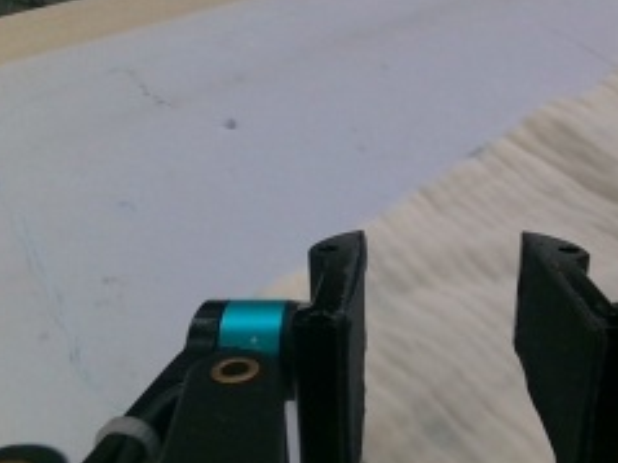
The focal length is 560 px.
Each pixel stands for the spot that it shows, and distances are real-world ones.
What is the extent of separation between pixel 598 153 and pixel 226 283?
17.5 centimetres

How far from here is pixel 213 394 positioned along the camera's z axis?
0.067m

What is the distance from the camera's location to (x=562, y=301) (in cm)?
8.2

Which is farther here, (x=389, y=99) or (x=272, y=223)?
(x=389, y=99)

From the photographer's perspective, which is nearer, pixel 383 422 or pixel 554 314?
pixel 554 314

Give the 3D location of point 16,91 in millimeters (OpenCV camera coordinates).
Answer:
(-131, -63, 278)

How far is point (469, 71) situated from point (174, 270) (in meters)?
0.180

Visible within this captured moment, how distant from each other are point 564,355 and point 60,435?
14.9 cm

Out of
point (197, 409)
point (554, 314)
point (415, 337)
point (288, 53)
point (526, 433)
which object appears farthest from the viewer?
point (288, 53)

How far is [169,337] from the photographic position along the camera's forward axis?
0.628ft

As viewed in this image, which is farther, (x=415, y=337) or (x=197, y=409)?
(x=415, y=337)

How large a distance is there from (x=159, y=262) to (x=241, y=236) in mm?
31

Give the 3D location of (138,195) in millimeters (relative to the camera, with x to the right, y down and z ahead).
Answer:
(-66, -14, 234)

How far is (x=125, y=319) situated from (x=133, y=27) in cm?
18.2

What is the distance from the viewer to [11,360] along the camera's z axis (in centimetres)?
18.9

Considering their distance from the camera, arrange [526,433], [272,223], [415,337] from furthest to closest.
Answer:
[272,223] → [415,337] → [526,433]

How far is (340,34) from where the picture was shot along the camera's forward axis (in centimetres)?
30.8

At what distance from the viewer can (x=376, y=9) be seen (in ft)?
1.066

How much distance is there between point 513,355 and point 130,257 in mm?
140

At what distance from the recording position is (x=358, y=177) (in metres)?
0.237

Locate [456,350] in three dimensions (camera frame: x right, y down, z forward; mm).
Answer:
(50, 40, 183)

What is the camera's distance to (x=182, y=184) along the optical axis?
0.237 m

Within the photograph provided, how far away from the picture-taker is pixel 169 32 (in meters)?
0.310
